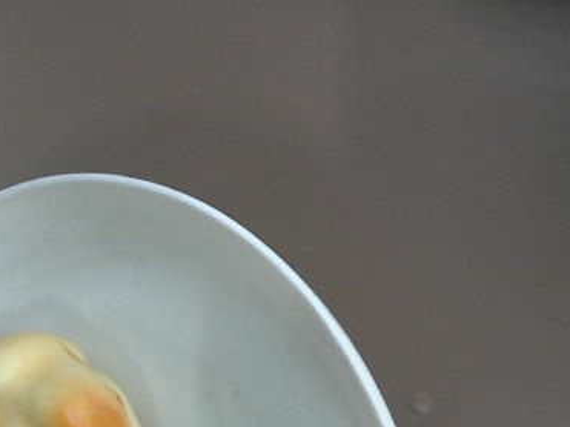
| closer one (the point at (286, 45), the point at (154, 366)) | The point at (154, 366). |
| camera range to the point at (414, 188) | 9.1 in. |
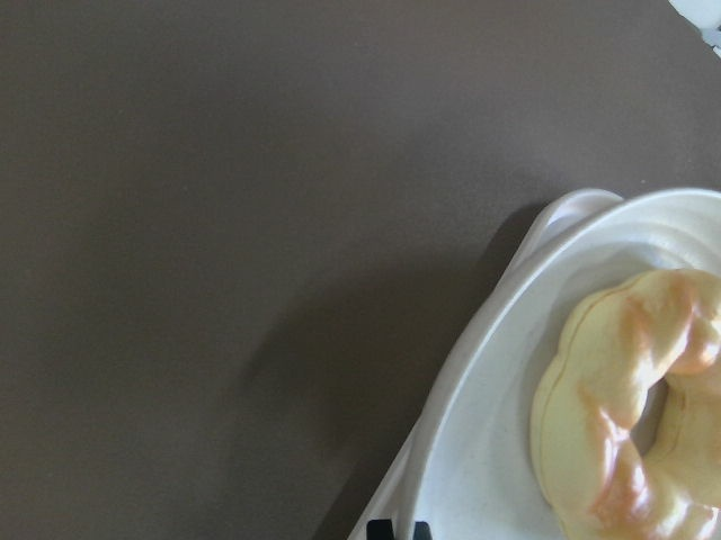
| closer one (the point at (230, 107), the point at (514, 152)) | The point at (230, 107). |
| camera range to the point at (55, 111) | 6.9 in. |
